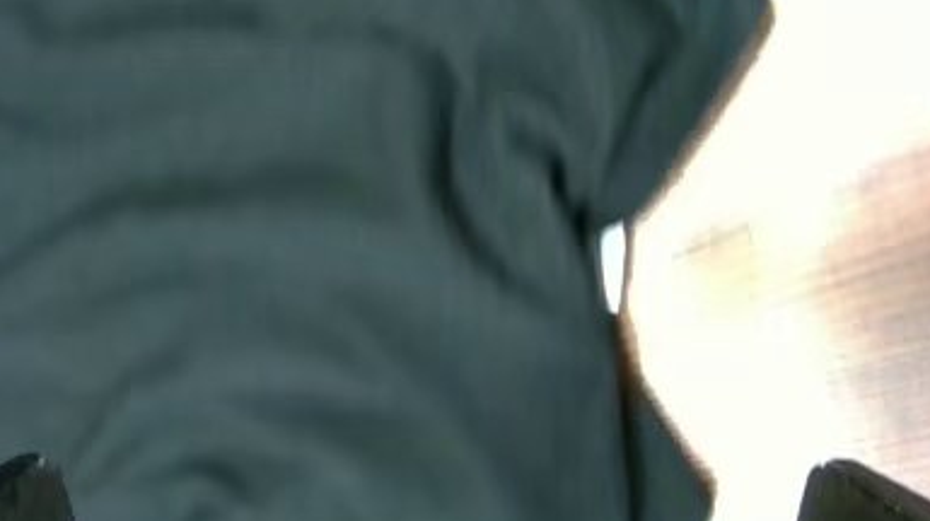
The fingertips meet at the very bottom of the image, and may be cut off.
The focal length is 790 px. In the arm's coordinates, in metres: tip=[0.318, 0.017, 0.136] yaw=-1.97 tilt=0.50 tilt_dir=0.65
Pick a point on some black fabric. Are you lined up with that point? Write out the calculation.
Black fabric: at (201, 73)
Going straight down, the gripper lands at: (655, 251)
Error right in the image ~ -0.168 m
Error up in the image ~ 0.050 m
Image right, in the arm's axes = (cos(yaw), sin(yaw)) = (cos(-1.97), sin(-1.97)) = (-0.389, -0.921)
Image up, in the arm's axes = (-sin(yaw), cos(yaw)) = (0.921, -0.389)
Move = error right * image right + error up * image up = -0.168 * (-0.389, -0.921) + 0.050 * (0.921, -0.389) = (0.111, 0.135) m
New position = tip + move = (0.318, 0.017) + (0.111, 0.135) = (0.429, 0.152) m
Distance to move = sqrt(0.111**2 + 0.135**2) = 0.175 m
Lined up (within 0.02 m)? 0.175 >= 0.02, so no
